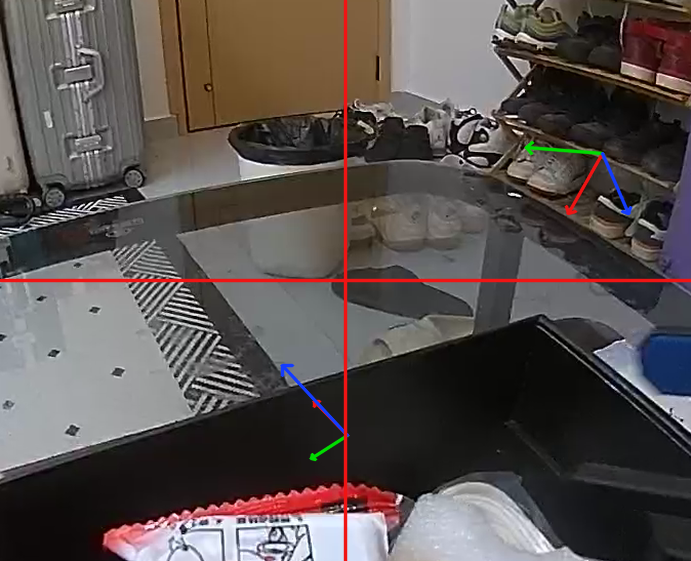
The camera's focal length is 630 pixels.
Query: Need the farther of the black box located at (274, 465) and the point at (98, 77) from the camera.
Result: the point at (98, 77)
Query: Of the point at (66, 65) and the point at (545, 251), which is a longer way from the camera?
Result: the point at (66, 65)
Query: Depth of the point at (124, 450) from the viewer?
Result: 13.7 cm
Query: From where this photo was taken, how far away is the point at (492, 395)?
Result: 19.6 cm
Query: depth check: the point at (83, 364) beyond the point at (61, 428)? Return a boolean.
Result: true
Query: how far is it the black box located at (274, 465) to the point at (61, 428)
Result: 14.5 cm
